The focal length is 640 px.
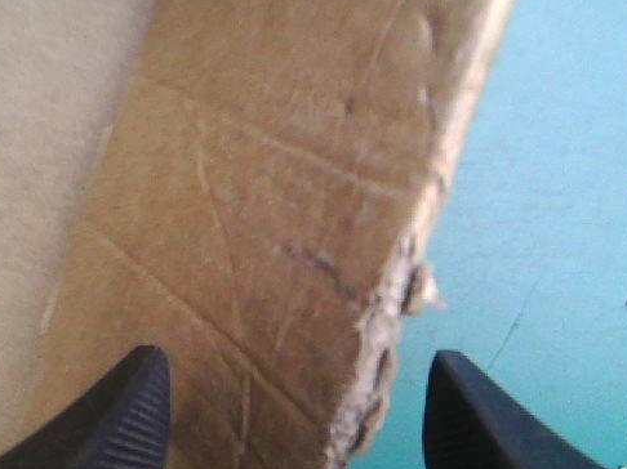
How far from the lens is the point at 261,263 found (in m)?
0.115

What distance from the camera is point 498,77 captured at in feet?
0.603

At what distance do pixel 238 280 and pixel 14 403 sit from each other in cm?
10.5

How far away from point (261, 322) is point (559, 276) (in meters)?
0.123

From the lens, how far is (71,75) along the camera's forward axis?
0.164 m

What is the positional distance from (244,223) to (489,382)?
2.01 inches

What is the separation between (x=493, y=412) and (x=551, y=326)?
0.392 feet

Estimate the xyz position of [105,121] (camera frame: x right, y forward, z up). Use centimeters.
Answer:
(-5.5, 16.8, 3.0)

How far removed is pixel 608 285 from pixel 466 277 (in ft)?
0.150

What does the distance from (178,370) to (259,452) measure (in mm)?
27

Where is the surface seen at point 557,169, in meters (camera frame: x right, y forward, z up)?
(0.073, 0.193, 0.019)

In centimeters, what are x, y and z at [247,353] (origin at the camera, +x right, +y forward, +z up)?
(-1.2, 11.4, -2.1)

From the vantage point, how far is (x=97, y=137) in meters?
0.168

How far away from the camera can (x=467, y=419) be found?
0.324ft

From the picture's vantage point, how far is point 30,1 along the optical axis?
0.158 m

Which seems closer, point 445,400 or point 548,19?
point 445,400

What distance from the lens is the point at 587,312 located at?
0.675 ft

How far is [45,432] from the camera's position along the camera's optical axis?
0.086 meters

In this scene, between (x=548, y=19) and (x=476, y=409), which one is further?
(x=548, y=19)

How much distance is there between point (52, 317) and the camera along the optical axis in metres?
0.175

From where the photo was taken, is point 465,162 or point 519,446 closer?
point 519,446
